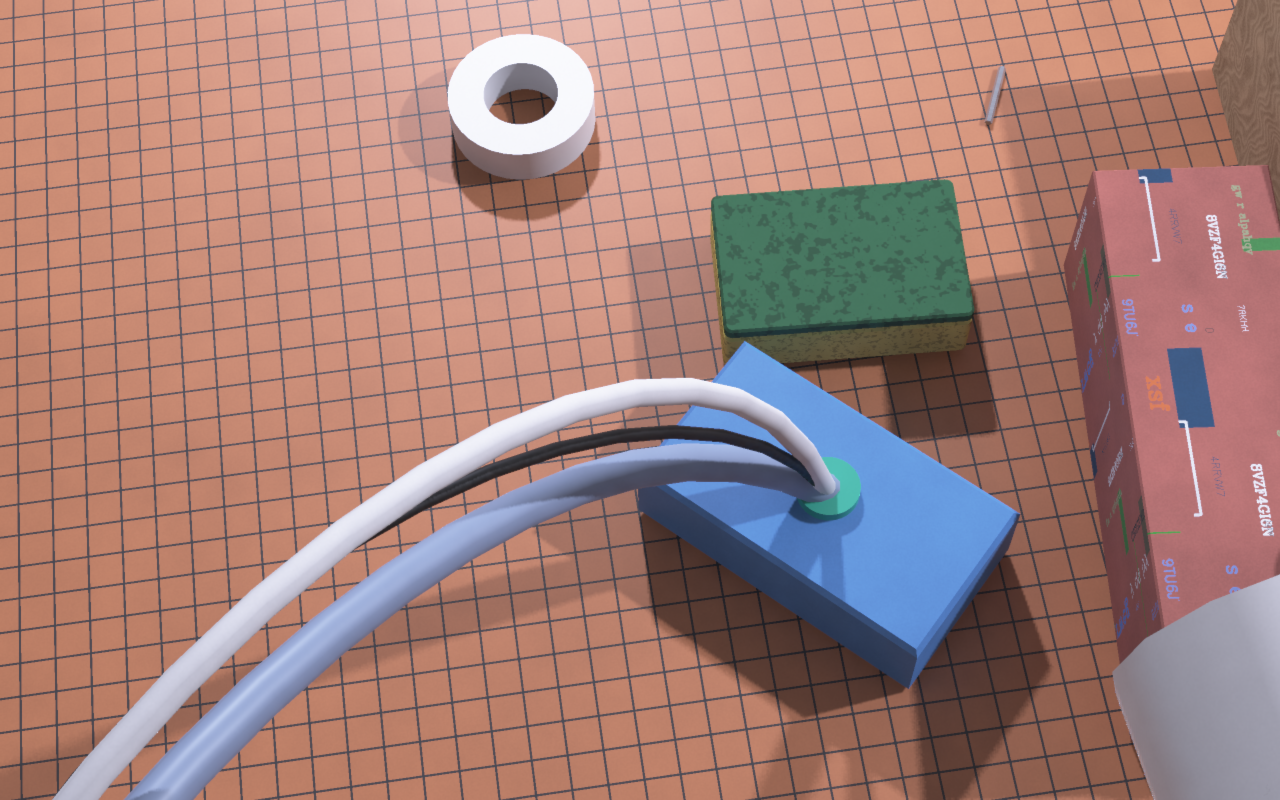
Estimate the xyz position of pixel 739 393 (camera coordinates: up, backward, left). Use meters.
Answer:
(0.002, -0.668, -0.031)

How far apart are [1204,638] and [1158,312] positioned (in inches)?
14.87

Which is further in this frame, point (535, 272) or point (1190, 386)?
point (535, 272)

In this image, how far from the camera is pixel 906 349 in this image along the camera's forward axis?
85.8 centimetres

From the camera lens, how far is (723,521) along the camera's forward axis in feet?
2.59

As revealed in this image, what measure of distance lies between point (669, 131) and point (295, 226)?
0.17m

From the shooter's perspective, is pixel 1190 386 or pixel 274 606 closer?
pixel 274 606

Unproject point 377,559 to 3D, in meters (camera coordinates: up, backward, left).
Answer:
(-0.062, -0.826, 0.102)

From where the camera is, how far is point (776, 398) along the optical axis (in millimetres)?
813

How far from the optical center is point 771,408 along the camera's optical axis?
27.45 inches

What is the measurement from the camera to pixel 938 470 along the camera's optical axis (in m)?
0.80

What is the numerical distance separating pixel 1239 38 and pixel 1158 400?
0.20 metres

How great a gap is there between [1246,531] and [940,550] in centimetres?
10.9

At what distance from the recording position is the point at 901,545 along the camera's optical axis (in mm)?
784

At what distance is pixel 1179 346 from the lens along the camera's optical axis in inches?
30.75

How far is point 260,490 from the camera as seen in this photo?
2.757 feet

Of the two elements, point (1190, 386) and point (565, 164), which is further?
point (565, 164)
